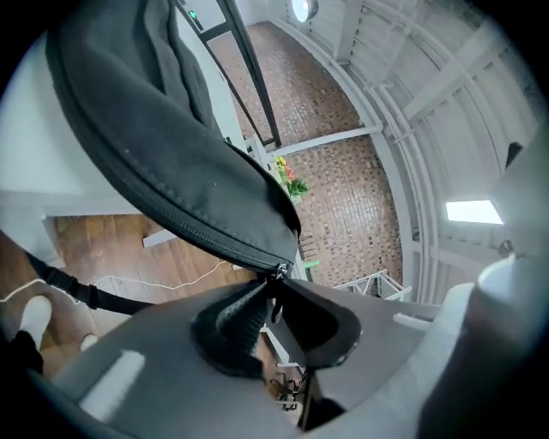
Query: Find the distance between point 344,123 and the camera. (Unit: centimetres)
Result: 161.8
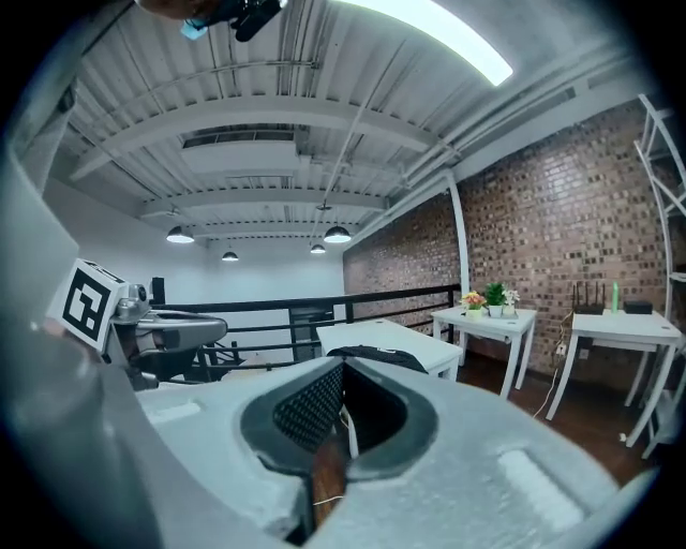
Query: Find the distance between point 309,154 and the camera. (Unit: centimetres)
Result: 189.1
